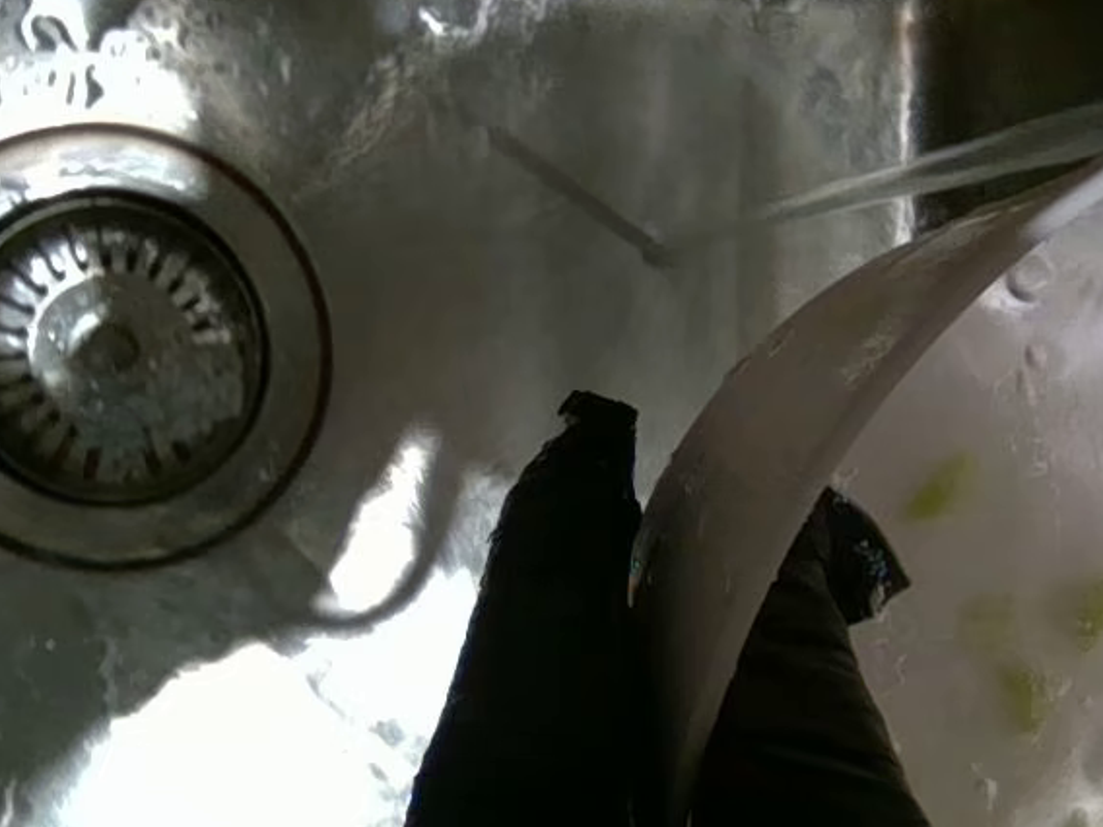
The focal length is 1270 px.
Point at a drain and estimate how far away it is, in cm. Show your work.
Position in the image: (100, 329)
Opposite edges: (98, 129), (98, 563)
Span in the image = 563 − 129 = 434 px
True span ≈ 11.1 cm
Depth = focal length × true span / span in the image = 1270 × 11.1 / 434 = 32.5 cm
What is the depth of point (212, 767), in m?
0.35
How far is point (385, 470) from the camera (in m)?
0.34
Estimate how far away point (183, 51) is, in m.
0.31
